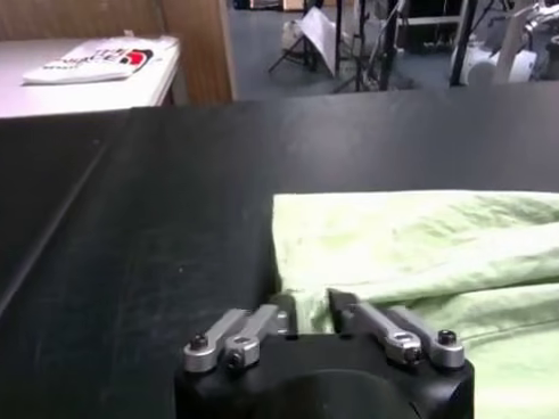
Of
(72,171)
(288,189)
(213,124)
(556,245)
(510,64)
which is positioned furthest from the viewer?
(510,64)

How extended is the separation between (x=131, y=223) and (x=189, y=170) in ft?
0.34

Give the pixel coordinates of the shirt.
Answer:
(467, 274)

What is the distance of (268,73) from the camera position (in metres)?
3.32

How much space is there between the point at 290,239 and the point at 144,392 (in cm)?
15.1

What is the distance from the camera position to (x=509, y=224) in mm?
315

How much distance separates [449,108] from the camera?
56.2 centimetres

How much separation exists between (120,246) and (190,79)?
904mm

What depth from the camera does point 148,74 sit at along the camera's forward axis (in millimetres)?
775

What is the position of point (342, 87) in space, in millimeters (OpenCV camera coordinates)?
(470, -913, 2777)

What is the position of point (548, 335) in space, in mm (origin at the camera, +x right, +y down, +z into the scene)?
(187, 88, 250)

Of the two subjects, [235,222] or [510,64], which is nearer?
[235,222]

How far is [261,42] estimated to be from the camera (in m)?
4.17

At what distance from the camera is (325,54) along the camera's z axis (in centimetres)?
305.4

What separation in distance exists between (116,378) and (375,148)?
0.37 metres

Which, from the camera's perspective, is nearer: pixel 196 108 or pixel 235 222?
pixel 235 222

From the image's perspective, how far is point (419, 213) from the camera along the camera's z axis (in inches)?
12.77

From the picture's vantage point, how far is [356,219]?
12.91 inches
